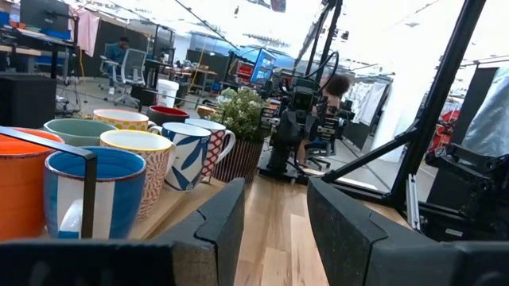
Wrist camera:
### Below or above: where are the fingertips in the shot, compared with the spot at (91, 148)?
below

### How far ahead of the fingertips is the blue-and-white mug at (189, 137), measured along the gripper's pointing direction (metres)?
0.301

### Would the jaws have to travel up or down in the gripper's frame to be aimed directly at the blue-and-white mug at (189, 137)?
down

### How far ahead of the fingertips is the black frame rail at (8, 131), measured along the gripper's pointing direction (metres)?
0.101

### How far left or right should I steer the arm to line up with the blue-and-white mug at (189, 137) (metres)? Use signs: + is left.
+0.120

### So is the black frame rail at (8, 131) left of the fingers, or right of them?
left

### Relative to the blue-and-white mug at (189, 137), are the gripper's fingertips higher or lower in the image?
lower

